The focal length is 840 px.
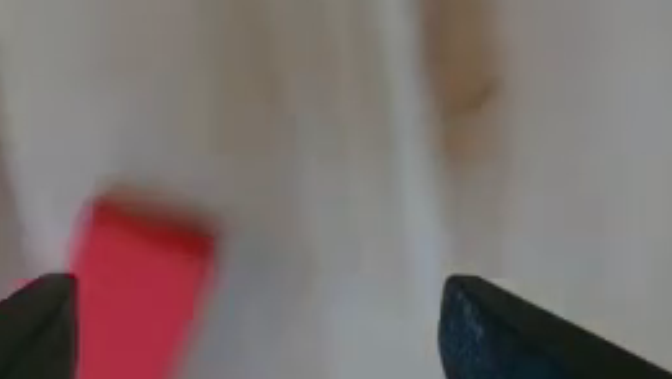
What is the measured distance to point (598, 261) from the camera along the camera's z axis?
0.610 ft

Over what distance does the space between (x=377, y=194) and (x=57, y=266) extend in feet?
0.232

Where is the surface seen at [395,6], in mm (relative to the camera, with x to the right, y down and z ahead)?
(11, -36, 167)

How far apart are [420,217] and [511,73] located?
0.034m

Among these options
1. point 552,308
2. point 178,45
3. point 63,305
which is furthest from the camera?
point 552,308

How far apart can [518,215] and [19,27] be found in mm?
110

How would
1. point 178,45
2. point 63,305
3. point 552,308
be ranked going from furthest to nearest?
point 552,308 → point 178,45 → point 63,305

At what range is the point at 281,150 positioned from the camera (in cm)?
17.3

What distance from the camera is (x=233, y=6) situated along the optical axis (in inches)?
6.46

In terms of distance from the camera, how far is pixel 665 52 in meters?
0.174

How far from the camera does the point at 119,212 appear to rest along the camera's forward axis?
0.171m

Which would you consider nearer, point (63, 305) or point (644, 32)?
point (63, 305)

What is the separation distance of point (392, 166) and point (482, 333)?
0.262ft

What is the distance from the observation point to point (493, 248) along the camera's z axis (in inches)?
7.22

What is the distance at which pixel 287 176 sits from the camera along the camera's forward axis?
0.175 m

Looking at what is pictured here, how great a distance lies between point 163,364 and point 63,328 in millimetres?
84

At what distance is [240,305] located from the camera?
183mm

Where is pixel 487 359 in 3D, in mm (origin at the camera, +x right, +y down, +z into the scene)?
(17, 19, 99)

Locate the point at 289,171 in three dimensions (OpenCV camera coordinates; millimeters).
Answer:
(-10, -4, 175)

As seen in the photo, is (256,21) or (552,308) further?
(552,308)

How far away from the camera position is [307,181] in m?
0.176

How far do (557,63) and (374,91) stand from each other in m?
0.036
